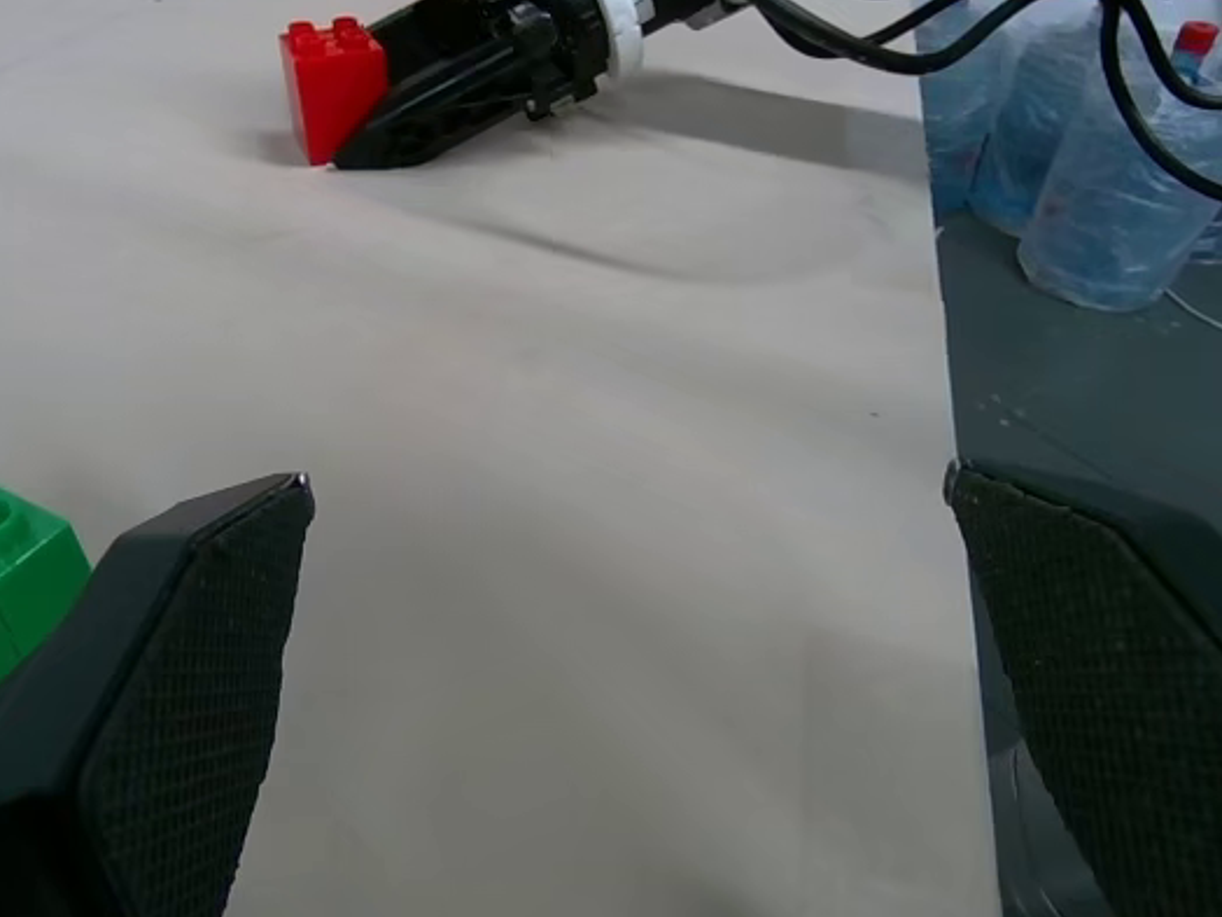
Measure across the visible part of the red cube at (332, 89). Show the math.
True size: about 3.2 cm
Endpoints: (290, 96), (387, 80)
Size in the image = sqrt((387 - 290)^2 + (96 - 80)^2) = 98 px
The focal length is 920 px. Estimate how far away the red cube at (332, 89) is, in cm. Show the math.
Distance from the camera = focal length * true size / size in the image = 920 * 3.2 / 98 = 30.0 cm
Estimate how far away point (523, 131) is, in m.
0.355
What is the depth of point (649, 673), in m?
0.174
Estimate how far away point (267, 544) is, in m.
0.088
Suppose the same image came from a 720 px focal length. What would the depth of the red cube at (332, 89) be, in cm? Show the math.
Distance from the camera = focal length * true size / size in the image = 720 * 3.2 / 98 = 23.5 cm
